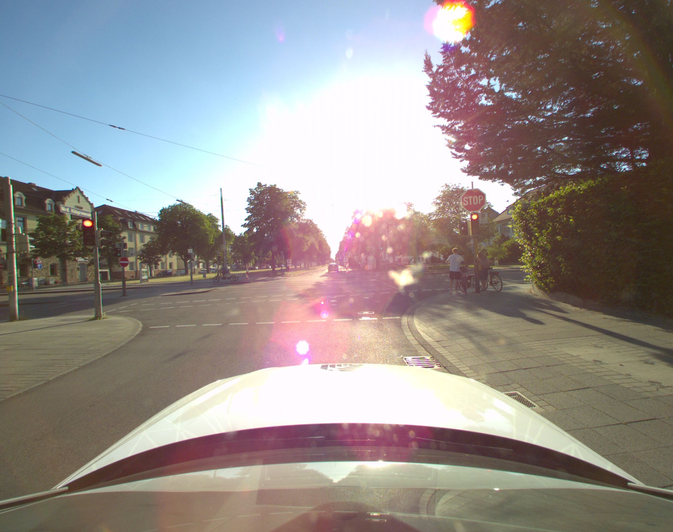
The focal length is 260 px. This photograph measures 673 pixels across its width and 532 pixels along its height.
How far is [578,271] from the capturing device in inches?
247

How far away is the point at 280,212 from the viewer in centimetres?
3773

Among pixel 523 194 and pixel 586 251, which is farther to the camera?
pixel 523 194

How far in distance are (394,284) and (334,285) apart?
11.8 ft

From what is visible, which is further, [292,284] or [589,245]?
[292,284]

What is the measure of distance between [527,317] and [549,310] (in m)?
1.06

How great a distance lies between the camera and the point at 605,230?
5441 millimetres

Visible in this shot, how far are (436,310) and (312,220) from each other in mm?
45236

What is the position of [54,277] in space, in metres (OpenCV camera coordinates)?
(-47.22, 1.86, 44.33)

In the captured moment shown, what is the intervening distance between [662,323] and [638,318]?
43 centimetres

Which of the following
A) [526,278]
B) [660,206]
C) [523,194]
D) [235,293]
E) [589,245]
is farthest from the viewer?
[235,293]

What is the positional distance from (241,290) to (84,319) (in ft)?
24.4

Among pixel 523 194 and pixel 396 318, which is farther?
pixel 523 194

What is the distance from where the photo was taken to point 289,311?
8.69m

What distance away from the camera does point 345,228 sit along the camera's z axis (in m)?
58.1

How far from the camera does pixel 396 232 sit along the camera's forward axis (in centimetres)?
3191

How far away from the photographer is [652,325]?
4.57 metres

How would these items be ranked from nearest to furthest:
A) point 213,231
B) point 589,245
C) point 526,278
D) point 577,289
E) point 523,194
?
point 589,245 < point 577,289 < point 526,278 < point 523,194 < point 213,231

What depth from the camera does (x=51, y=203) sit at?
44470 millimetres

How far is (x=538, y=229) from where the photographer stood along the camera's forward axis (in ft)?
24.3

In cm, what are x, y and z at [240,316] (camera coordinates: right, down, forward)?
(-297, 153, 818)

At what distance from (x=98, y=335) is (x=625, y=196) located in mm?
11434

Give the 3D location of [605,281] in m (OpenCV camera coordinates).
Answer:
(6.07, 0.33, 5.89)
